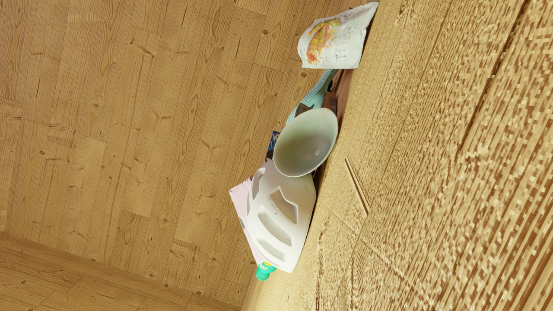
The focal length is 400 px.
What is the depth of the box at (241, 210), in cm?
110.9
